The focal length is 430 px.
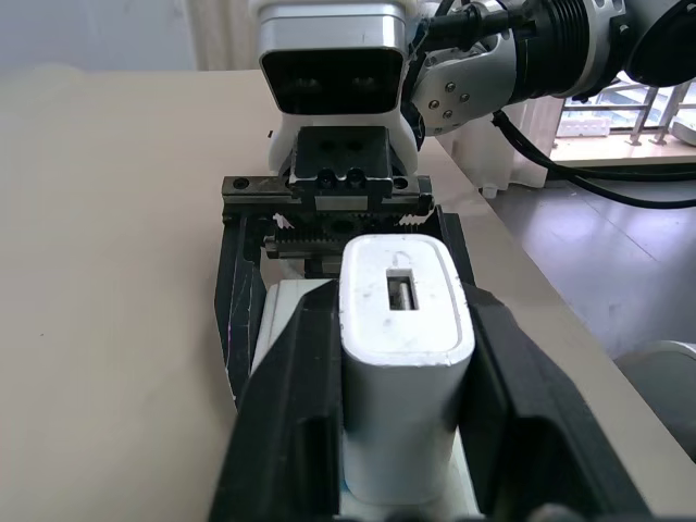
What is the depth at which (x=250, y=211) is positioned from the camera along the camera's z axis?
16.3 centimetres

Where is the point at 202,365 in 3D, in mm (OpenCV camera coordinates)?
(-60, 44, 179)

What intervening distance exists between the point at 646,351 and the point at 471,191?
176 millimetres

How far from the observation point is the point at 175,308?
0.207m

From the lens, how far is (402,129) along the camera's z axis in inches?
6.84

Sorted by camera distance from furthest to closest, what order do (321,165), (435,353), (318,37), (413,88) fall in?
(413,88) → (321,165) → (318,37) → (435,353)

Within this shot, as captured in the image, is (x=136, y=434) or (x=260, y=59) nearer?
(x=260, y=59)

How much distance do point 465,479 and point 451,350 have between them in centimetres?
4.0

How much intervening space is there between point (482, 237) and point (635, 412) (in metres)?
0.126

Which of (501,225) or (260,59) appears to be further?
(501,225)

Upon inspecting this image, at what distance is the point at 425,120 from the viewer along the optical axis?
0.249 meters

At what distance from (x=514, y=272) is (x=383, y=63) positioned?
0.144m

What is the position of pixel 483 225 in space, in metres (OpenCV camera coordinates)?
(0.084, -0.023, 0.269)

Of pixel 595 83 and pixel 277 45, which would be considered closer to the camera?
pixel 277 45

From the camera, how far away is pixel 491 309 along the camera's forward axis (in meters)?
0.080

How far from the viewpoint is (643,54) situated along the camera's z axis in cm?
23.2

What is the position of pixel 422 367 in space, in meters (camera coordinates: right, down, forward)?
(0.012, 0.017, 0.067)

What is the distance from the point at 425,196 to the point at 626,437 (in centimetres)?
11.2

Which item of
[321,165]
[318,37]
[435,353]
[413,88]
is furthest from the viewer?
[413,88]

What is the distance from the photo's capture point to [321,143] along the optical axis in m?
0.163

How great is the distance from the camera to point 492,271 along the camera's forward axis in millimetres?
232

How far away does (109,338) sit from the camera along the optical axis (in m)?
0.193

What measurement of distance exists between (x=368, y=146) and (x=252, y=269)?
62mm
